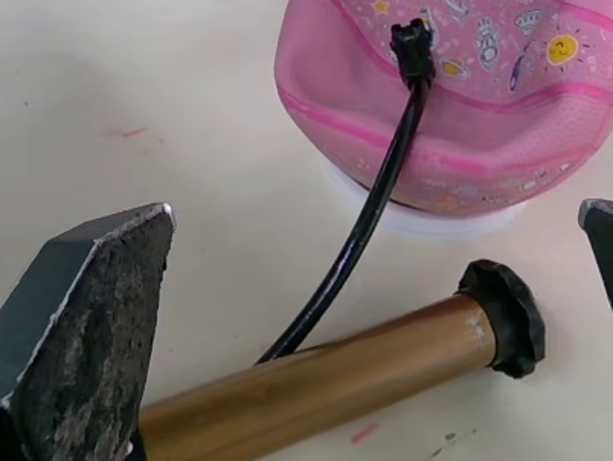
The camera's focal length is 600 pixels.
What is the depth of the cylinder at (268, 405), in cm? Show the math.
Physical span ~ 12.6 cm
Opposite edges: (146, 456), (486, 317)
Span in pixels = sqrt((486 - 146)**2 + (456 - 317)**2) = 367 px
Distance = focal length * physical span / span in pixels = 600 * 12.6 / 367 = 20.6 cm
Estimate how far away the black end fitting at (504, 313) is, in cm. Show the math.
Physical span ~ 4.5 cm
Opposite edges: (479, 259), (531, 371)
Span in pixels = sqrt((531 - 479)**2 + (371 - 259)**2) = 123 px
Distance = focal length * physical span / span in pixels = 600 * 4.5 / 123 = 22.0 cm
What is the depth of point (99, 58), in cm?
42.9
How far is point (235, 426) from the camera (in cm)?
18.9
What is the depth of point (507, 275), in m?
0.226
